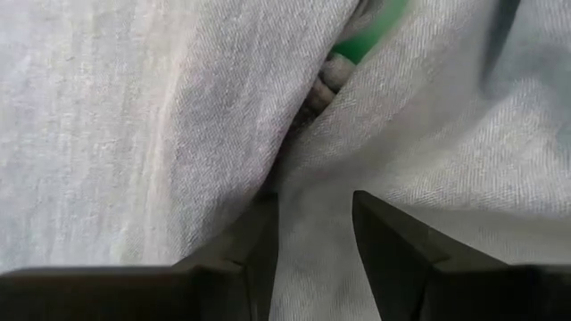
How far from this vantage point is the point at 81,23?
0.126 metres

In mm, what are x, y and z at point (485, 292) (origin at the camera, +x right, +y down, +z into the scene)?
(30, 20, 43)

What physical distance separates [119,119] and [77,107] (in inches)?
0.87

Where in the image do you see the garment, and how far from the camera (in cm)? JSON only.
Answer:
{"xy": [311, 205], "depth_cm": 11.7}

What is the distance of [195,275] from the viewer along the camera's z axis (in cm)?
3.5

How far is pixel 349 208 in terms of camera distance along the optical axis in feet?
0.384

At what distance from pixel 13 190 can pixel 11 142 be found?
2.3cm

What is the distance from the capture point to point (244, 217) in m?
0.082

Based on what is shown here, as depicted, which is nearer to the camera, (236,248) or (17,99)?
(236,248)

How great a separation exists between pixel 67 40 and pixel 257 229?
0.129 meters

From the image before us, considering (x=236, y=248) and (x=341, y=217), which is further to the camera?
(x=341, y=217)

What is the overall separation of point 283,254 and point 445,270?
7.2 cm

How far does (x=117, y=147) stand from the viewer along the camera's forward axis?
13.1 centimetres

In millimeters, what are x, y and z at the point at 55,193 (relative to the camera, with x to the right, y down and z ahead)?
(-109, 15, 136)

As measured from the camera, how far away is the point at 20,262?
5.60 inches

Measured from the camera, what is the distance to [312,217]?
0.383 ft

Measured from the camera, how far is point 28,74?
0.134m
